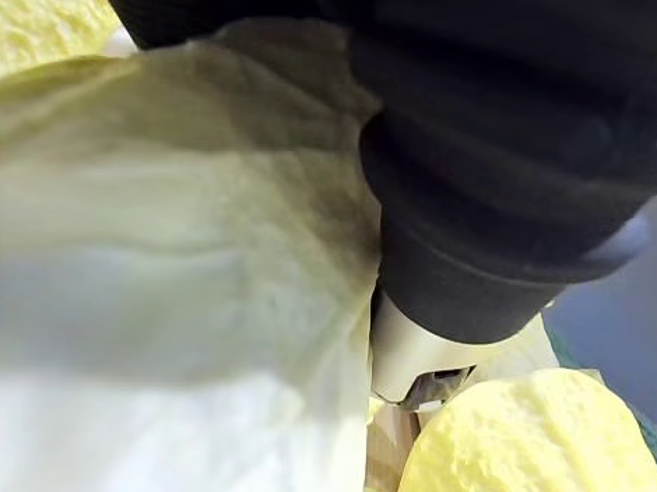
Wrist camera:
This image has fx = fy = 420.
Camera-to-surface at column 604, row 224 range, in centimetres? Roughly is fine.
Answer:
6 cm
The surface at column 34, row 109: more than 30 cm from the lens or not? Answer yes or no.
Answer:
no
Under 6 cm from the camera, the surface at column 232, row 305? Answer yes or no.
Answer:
no
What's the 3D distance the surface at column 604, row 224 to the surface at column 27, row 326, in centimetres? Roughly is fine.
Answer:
11 cm
